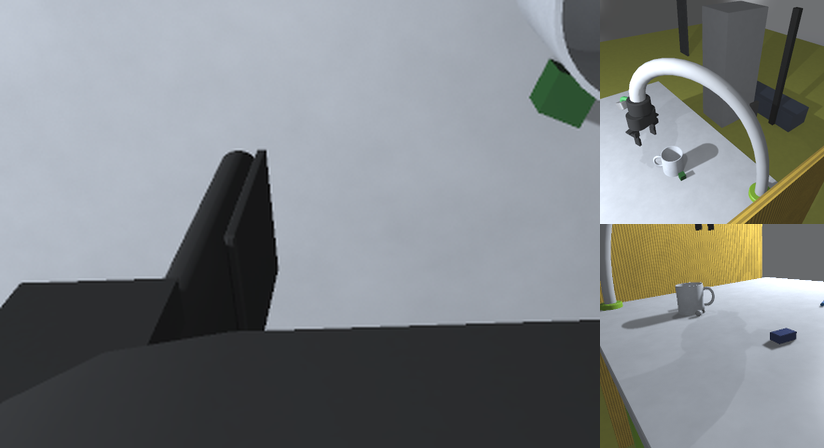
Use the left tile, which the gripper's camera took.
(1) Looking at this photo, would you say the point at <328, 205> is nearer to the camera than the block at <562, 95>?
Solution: no
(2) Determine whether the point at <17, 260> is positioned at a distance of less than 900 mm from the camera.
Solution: yes
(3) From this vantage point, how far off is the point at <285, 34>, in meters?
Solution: 0.362
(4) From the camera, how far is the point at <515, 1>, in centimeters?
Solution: 33.9
